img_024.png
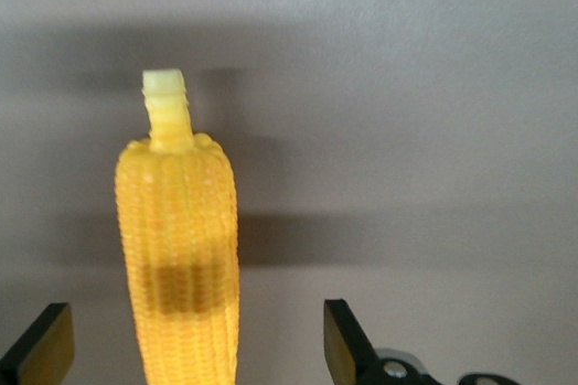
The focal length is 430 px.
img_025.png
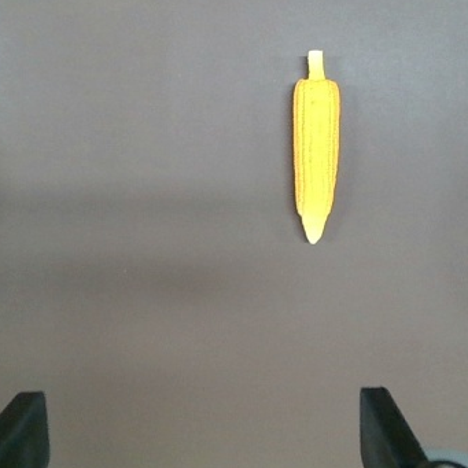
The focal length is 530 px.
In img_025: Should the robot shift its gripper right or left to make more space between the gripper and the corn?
Left
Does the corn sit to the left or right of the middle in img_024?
Left
